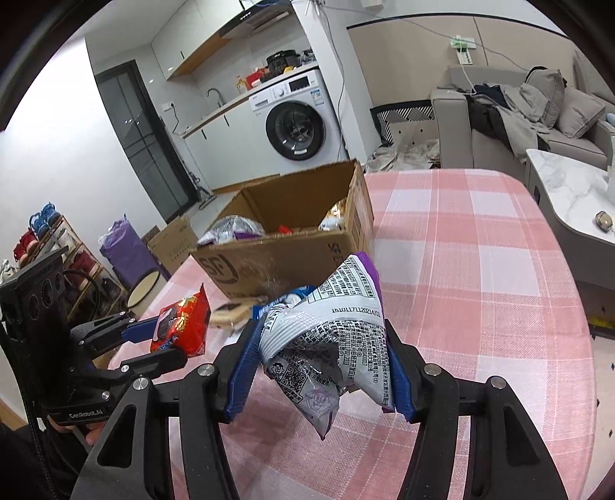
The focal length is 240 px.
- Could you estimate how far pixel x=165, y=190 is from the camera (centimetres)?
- approximately 235.8 cm
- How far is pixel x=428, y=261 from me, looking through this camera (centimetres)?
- approximately 29.1 cm
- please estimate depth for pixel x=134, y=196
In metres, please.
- approximately 1.489 m
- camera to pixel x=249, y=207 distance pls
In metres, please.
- approximately 0.410 m
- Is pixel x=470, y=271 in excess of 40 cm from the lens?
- no
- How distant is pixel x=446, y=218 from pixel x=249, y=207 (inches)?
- approximately 13.5 in
